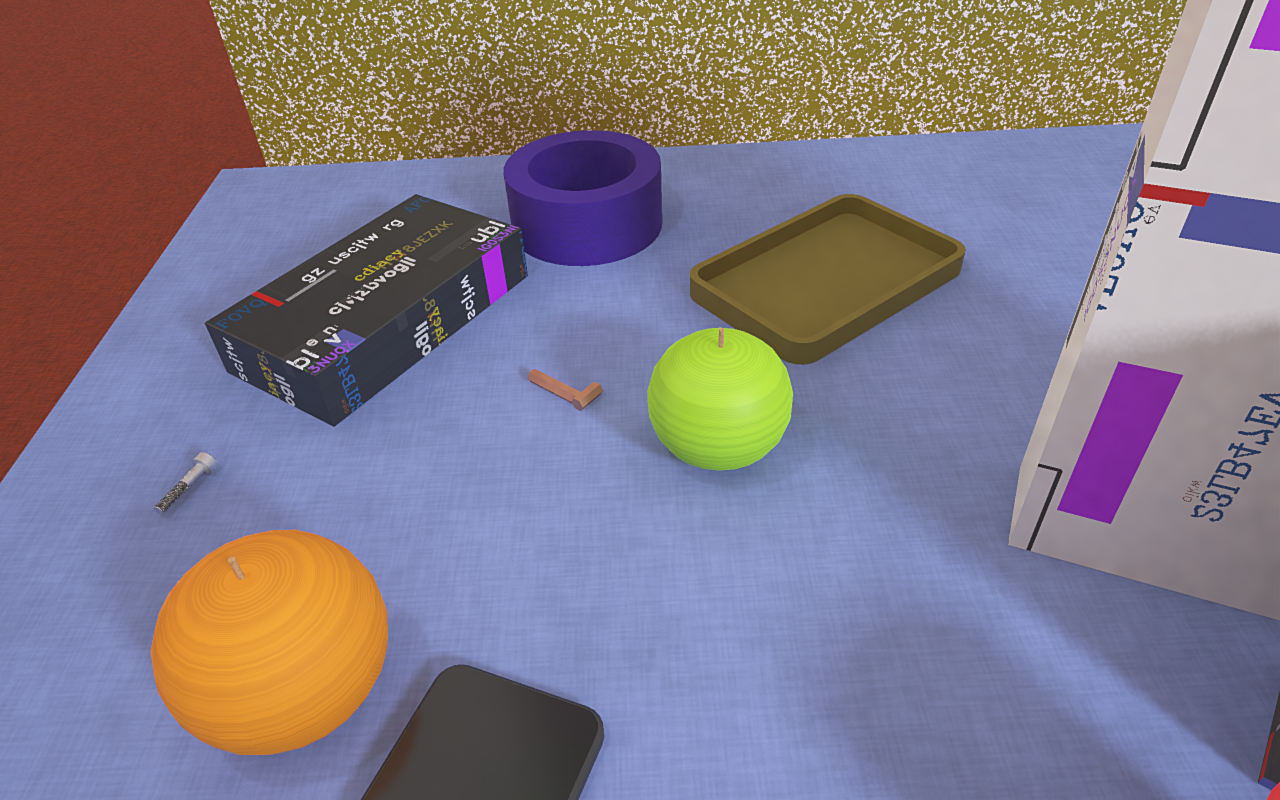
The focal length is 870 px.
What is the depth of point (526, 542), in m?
0.42
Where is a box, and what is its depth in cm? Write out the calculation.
Pixel: (369, 306)
Opposite edges: (252, 384), (513, 225)
Span in pixels = sqrt((513 - 252)**2 + (384 - 225)**2) = 306 px
True span ~ 18.6 cm
Depth = focal length * true span / span in pixels = 870 * 18.6 / 306 = 52.9 cm
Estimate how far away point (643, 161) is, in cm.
60.8
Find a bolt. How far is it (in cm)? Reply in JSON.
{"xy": [187, 481], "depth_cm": 44.8}
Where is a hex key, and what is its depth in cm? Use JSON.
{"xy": [566, 390], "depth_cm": 49.1}
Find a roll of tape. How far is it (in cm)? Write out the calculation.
Pixel: (585, 214)
Opposite edges: (508, 201), (661, 194)
Span in pixels = sqrt((661 - 508)**2 + (201 - 194)**2) = 153 px
True span ~ 10.4 cm
Depth = focal length * true span / span in pixels = 870 * 10.4 / 153 = 59.1 cm
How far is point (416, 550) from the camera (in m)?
0.42
